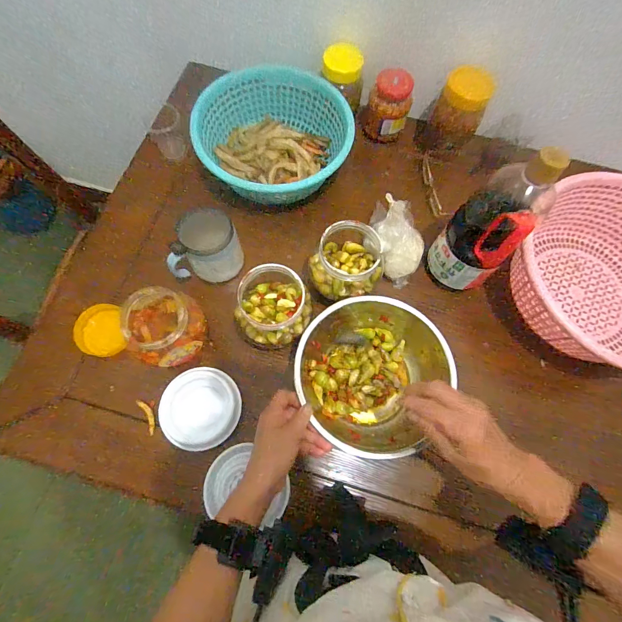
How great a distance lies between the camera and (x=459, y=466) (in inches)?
13.37

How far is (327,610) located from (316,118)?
2.342 feet

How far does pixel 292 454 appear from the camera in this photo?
15.66 inches

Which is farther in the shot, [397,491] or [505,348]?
[505,348]

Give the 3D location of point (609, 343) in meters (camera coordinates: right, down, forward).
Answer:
(0.487, 0.053, 0.568)

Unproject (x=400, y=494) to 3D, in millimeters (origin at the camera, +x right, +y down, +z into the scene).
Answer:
(125, 256, 485)

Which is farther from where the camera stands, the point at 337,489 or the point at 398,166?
the point at 398,166

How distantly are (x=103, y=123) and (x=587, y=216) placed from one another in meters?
1.090

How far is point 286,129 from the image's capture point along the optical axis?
2.079 ft

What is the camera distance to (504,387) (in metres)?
0.558

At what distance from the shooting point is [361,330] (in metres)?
0.548

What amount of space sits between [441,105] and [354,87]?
16.2 centimetres

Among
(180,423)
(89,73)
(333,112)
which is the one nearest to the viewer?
(180,423)

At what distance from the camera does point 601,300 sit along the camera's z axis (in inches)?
23.37

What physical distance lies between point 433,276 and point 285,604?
1.600 ft

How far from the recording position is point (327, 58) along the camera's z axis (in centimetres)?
60.0

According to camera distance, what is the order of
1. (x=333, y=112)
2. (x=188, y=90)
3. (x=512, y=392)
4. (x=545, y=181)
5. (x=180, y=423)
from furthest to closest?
(x=188, y=90) → (x=333, y=112) → (x=512, y=392) → (x=180, y=423) → (x=545, y=181)

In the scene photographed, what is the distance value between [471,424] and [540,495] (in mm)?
83

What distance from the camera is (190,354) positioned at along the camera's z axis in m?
0.477

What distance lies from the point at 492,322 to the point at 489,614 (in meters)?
0.429

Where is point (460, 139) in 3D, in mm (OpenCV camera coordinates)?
(266, -304, 619)

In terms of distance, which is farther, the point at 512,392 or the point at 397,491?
the point at 512,392

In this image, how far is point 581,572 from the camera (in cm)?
31.6
